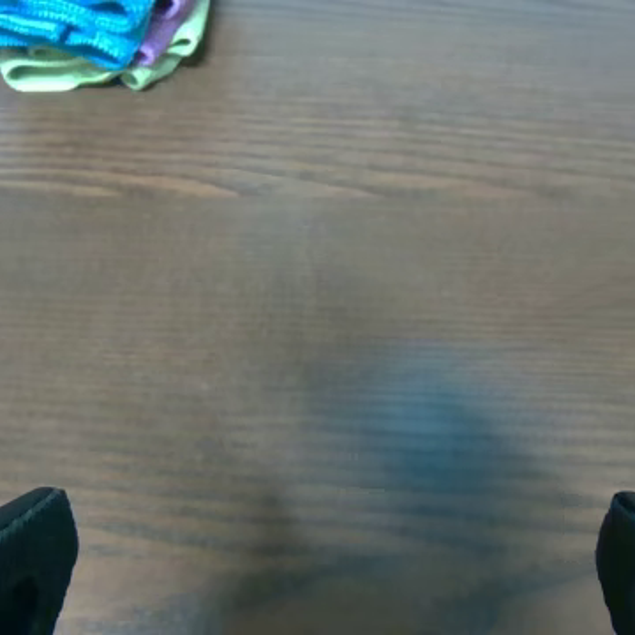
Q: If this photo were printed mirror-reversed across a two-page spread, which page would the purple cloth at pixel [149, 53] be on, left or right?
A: Right.
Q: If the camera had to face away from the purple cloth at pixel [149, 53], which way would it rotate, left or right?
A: Right.
